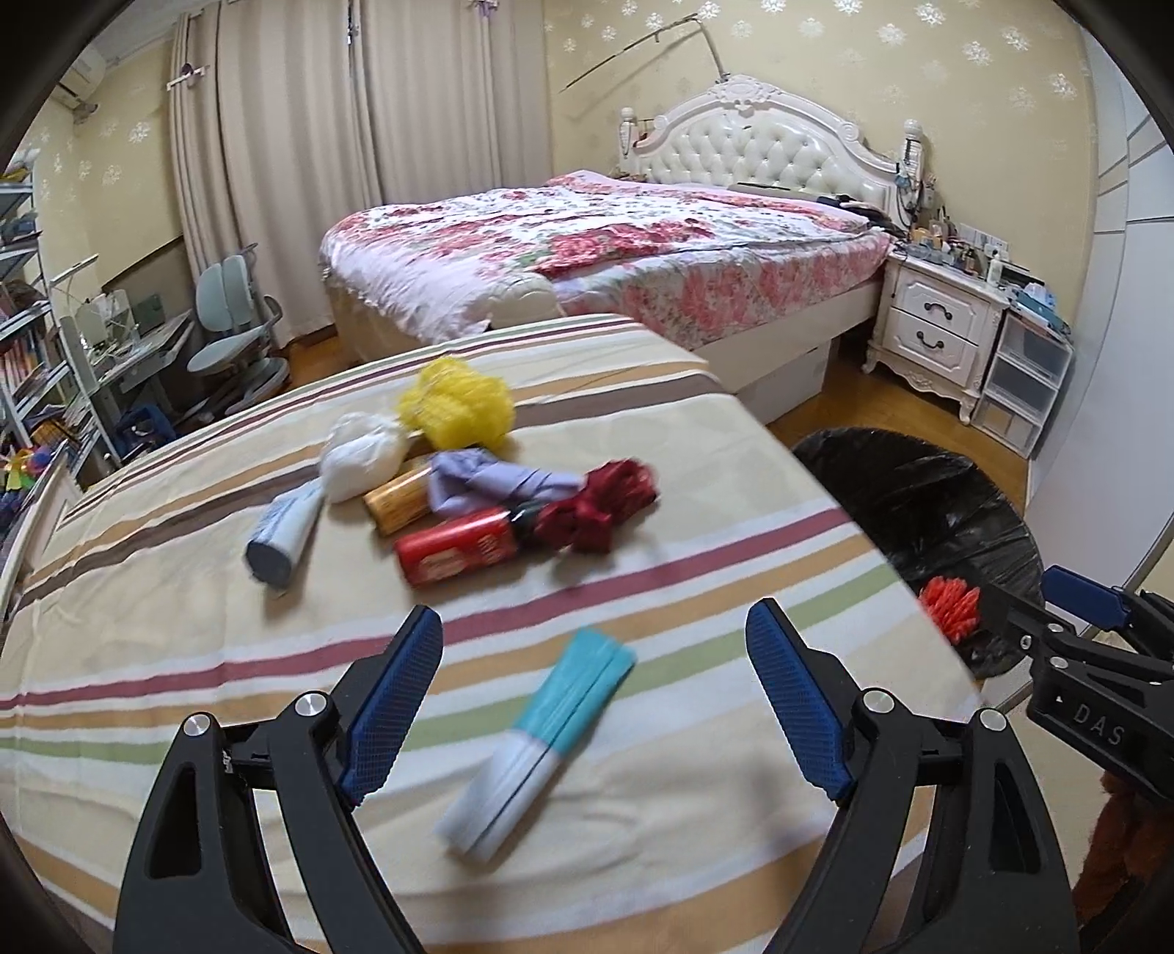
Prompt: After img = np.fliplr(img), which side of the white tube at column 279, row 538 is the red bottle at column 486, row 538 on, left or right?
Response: left

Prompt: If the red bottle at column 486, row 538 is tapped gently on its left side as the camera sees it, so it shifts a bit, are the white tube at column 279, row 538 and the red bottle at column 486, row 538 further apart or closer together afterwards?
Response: further apart

